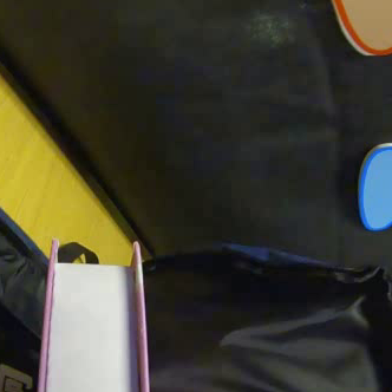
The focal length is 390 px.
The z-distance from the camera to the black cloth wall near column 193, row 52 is 12.7 in.
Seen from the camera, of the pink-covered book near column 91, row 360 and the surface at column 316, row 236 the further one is the surface at column 316, row 236.
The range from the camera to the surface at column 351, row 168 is 16.6 in.
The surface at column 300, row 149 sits 16.0 in from the camera.
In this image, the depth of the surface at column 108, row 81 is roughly 14.0 in.
